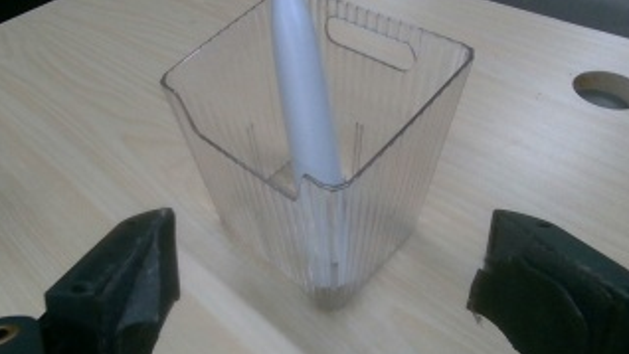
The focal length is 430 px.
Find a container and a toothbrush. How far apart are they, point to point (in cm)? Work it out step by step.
Container: at (388, 204), depth ≈ 19.3 cm
Toothbrush: at (303, 86), depth ≈ 20.9 cm
Offset across the image ≈ 6.9 cm
Depth offset = 20.9 - 19.3 = 1.6 cm
Straight-line distance = sqrt(offset across the image^2 + depth offset^2) = sqrt(6.9^2 + 1.6^2) = 7.1 cm
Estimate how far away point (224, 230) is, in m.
0.27
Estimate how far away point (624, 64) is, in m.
0.35
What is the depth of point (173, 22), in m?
0.45
